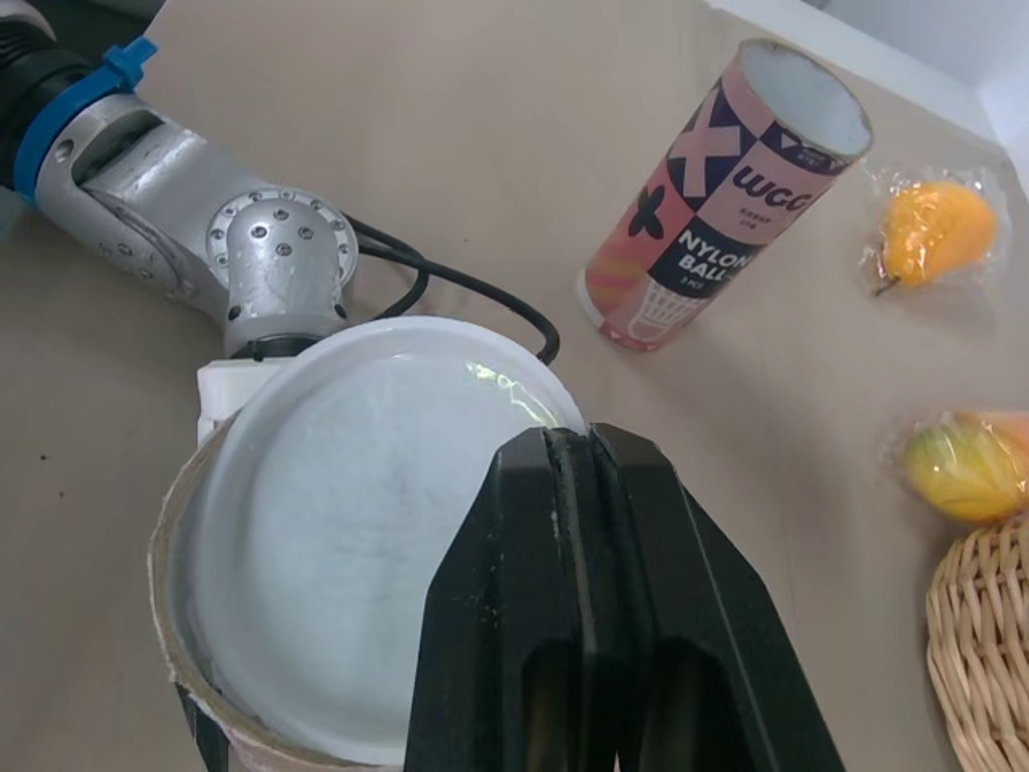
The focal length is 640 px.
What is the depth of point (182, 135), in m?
0.252
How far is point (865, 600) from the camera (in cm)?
33.2
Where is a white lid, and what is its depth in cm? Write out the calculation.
Position in the image: (348, 473)
Edge pixels: (252, 710), (466, 323)
Apparent size = sqrt((466 - 252)**2 + (710 - 323)**2) = 442 px
Real size ~ 6.9 cm
Distance = focal length * real size / apparent size = 640 * 6.9 / 442 = 10.0 cm
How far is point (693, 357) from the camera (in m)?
0.373
